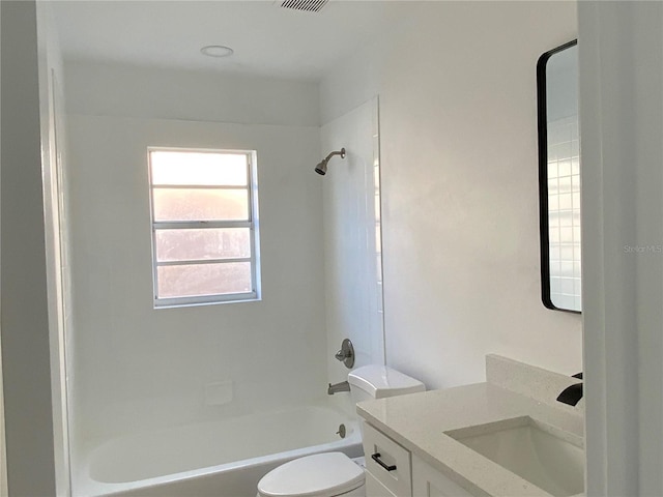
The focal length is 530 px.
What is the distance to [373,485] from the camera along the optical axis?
5.28 ft

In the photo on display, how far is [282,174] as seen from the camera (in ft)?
11.1

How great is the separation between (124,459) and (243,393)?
763 millimetres

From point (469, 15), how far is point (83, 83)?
7.05 ft

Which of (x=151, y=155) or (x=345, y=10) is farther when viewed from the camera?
(x=151, y=155)

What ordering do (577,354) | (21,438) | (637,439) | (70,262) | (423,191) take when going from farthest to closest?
(70,262) > (423,191) > (577,354) > (21,438) > (637,439)

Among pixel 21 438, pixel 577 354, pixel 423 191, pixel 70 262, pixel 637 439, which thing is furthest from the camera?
pixel 70 262

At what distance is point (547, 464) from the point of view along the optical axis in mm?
1438

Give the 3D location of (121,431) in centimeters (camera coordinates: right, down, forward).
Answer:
(-122, 106, 305)

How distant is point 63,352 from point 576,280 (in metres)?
1.77

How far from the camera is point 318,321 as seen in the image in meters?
3.50

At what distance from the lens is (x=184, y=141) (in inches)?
124

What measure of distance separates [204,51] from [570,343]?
7.55 ft

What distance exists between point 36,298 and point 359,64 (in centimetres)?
219

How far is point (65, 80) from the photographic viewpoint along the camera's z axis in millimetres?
2898

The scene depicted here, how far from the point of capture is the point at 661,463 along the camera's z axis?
1.26 feet

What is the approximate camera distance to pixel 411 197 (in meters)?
2.37

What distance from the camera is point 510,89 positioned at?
1776 millimetres

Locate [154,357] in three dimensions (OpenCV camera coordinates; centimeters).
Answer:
(-105, 65, 312)

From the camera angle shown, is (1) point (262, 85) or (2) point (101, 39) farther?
(1) point (262, 85)

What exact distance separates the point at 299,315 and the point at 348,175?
3.28 ft

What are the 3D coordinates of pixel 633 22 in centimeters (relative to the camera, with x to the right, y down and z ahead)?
(22, -16, 38)

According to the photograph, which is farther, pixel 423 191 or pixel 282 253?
pixel 282 253
